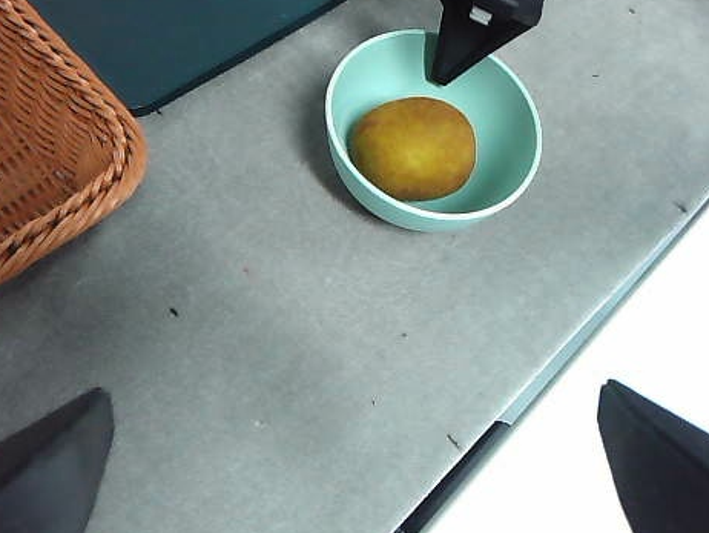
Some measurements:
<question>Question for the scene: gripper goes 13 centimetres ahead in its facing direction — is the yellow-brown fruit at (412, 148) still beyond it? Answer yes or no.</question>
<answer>Yes</answer>
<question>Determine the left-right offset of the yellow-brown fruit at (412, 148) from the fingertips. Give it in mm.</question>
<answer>Right 28 millimetres</answer>
